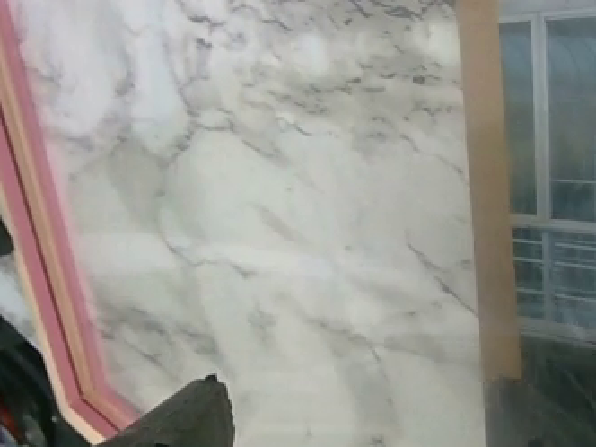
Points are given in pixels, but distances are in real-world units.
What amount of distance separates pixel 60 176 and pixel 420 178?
8.34 inches

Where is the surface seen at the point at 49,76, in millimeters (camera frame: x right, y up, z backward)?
(-98, 58, -303)

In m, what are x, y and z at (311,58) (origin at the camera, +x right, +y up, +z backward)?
(0.004, 0.041, -0.181)

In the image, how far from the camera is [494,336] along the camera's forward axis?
155 mm

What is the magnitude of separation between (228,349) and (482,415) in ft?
0.380

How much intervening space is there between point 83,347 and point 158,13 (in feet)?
0.674

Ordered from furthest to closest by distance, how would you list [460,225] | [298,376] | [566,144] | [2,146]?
[2,146], [298,376], [460,225], [566,144]

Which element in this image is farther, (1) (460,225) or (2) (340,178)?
(2) (340,178)

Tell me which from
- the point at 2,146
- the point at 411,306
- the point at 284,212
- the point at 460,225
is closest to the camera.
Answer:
the point at 460,225

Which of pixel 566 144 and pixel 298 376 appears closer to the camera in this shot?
pixel 566 144

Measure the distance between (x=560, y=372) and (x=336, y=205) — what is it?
0.076 metres

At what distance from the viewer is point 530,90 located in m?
0.130

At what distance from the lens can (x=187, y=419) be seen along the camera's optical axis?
0.115 metres

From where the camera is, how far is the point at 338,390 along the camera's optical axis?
0.714 feet

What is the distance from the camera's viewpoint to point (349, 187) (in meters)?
0.184

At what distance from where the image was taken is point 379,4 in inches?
6.27

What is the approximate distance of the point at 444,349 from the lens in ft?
0.575

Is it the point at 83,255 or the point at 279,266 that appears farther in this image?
the point at 83,255

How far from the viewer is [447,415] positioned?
0.181 meters

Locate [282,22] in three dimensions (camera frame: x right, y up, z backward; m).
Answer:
(-0.003, 0.050, -0.185)

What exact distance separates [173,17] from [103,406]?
0.235 meters

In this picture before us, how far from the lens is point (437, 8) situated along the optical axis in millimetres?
148
